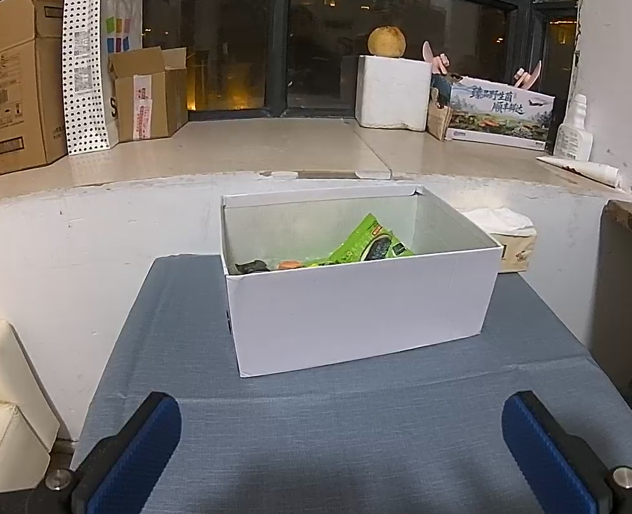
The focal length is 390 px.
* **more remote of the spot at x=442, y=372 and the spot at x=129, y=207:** The spot at x=129, y=207.
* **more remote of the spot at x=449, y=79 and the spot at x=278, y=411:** The spot at x=449, y=79.
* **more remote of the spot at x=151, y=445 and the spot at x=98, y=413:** The spot at x=98, y=413.
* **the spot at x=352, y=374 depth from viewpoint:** 0.38 metres.
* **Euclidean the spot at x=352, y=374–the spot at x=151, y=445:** 0.31 metres.
